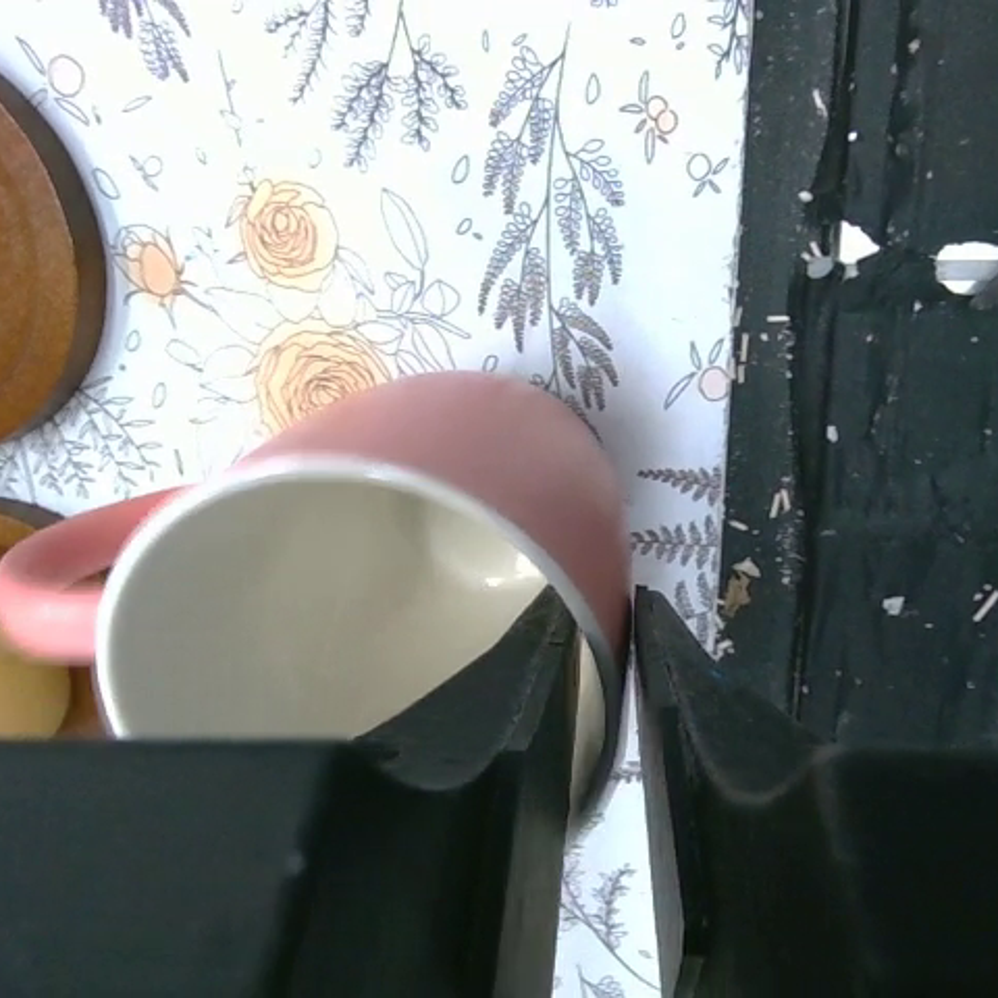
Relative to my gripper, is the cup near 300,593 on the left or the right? left
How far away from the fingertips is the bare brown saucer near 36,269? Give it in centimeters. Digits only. 17.5
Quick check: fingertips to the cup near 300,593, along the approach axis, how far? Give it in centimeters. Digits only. 1.2
